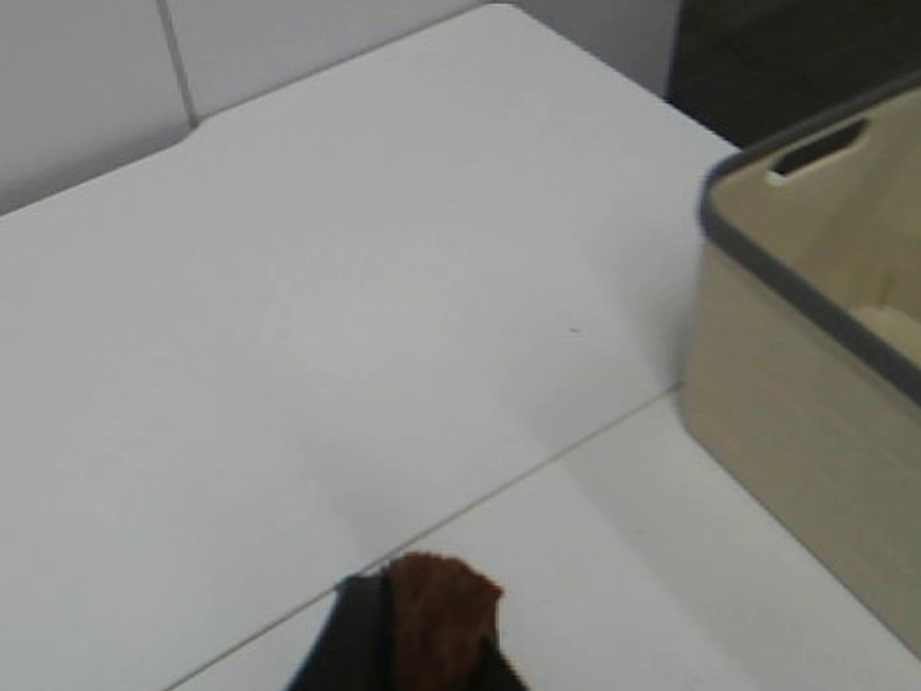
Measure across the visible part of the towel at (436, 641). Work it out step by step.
Real span ≈ 1.1 cm
Opposite edges: (392, 645), (497, 637)
Span in pixels = √((497 − 392)² + (645 − 637)²) = 105 px
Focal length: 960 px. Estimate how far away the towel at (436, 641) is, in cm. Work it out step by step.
Distance = focal length × real span / span in pixels = 960 × 1.1 / 105 = 10.1 cm
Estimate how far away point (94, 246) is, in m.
0.947
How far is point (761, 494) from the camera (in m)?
0.676
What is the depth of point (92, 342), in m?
0.859
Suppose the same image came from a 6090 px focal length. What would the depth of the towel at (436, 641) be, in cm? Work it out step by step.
Distance = focal length × real span / span in pixels = 6090 × 1.1 / 105 = 63.8 cm
